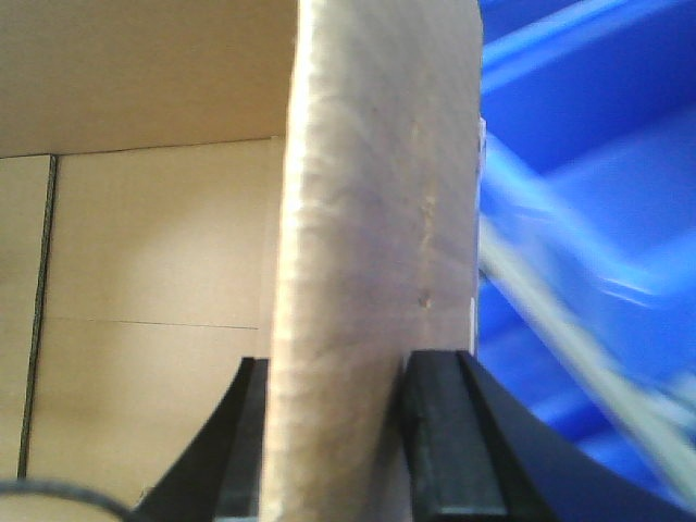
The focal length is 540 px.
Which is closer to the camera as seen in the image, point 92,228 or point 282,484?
point 282,484

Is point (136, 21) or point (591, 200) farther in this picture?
point (591, 200)

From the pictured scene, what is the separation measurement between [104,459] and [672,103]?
73.1 centimetres

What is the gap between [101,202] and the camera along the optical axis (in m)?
0.404

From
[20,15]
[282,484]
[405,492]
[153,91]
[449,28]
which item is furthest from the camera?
[153,91]

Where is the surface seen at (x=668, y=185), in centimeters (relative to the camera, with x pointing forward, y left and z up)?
(66.7, -39.4, 7.2)

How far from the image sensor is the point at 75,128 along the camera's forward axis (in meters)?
0.367

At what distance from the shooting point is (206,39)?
0.823 feet

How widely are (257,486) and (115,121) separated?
33.3 cm

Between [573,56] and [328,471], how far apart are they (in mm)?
618

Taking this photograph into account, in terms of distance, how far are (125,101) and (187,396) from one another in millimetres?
190

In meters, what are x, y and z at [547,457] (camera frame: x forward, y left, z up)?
(0.073, -0.027, -0.029)

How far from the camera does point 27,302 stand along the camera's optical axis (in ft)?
1.327

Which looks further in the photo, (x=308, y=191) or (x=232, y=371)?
(x=232, y=371)

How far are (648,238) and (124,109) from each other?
1.939 feet

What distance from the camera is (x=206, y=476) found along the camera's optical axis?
73mm

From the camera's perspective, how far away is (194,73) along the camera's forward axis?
0.928ft

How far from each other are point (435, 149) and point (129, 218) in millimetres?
314

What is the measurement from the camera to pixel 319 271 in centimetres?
7.3

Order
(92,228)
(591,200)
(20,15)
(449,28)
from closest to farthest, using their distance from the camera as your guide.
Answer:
(449,28) < (20,15) < (92,228) < (591,200)

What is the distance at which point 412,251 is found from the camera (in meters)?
0.118

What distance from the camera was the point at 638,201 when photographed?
2.206 ft

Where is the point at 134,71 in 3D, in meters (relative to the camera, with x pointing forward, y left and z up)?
(0.286, 0.112, 0.091)
